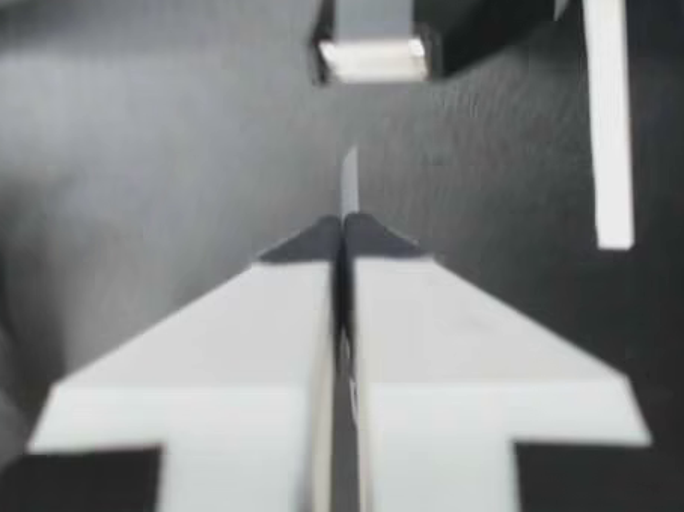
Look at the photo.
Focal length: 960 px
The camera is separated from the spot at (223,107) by 31.5 cm.
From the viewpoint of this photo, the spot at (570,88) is 25.0 cm away.
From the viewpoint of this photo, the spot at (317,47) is 21.5 cm away.
